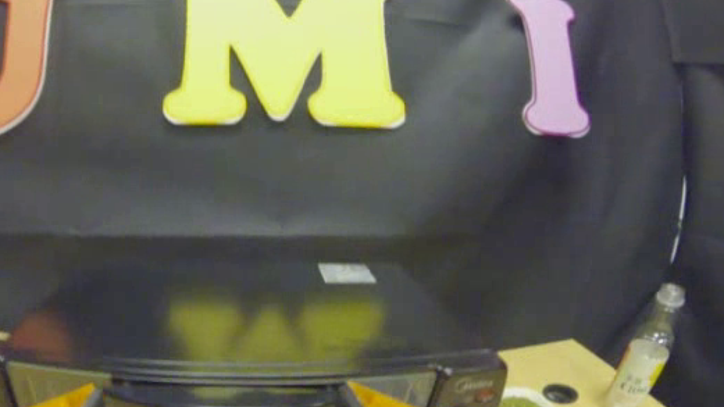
Find the distance between point (92,99) and the camera. Use centimetres.
51.1

How much distance separates the camera from point (473,324) (centimetres)?
73.7

is point (528,339) closer than 60 centimeters to the camera
no

Checking: how far is point (286,42) from my camera right now (centimetres)?
59.6

Which of point (18,163) and point (232,316) is at the front, depth-wise?
point (232,316)

Can you tell how far point (367,6) is from the camera (centimetres)?
63.0

